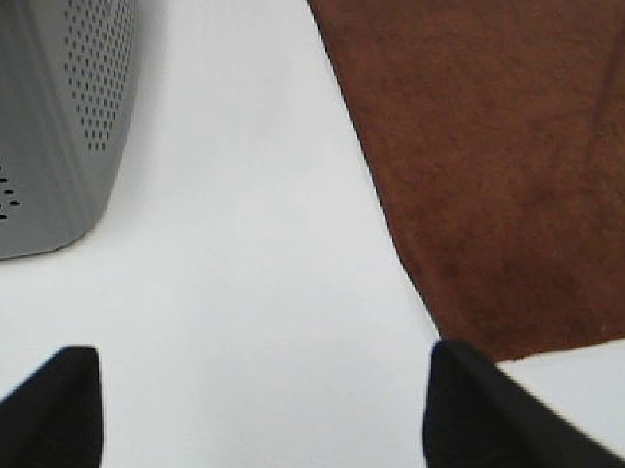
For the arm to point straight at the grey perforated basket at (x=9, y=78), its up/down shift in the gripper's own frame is 0.6 cm up.
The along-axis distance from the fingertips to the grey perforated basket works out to 25.4 cm.
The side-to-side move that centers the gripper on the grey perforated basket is 12.1 cm left.
